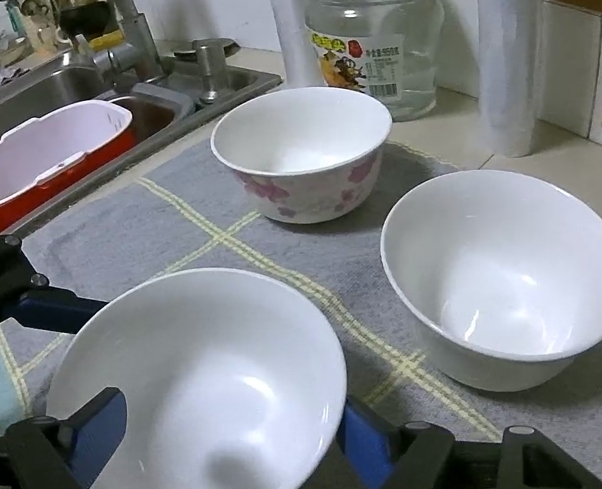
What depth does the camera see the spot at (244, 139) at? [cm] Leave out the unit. 30.2
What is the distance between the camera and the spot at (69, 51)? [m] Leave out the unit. 0.841
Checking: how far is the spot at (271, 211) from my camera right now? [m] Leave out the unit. 0.275
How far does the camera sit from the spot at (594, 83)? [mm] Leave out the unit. 307
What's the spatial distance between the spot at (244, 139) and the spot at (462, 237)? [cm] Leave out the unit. 15.2
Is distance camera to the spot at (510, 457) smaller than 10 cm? yes
